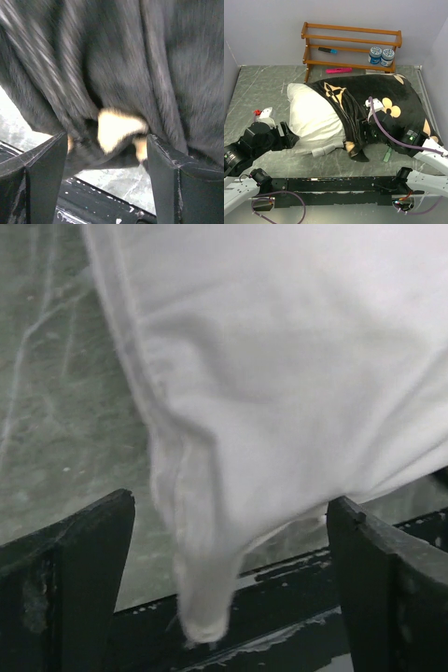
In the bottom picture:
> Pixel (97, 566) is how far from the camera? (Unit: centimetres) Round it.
11
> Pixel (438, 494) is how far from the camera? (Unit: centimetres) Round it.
47
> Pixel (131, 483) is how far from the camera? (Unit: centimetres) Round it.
32
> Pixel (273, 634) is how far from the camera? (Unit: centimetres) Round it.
37
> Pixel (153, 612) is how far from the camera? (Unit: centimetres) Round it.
33
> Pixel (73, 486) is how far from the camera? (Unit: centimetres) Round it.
31
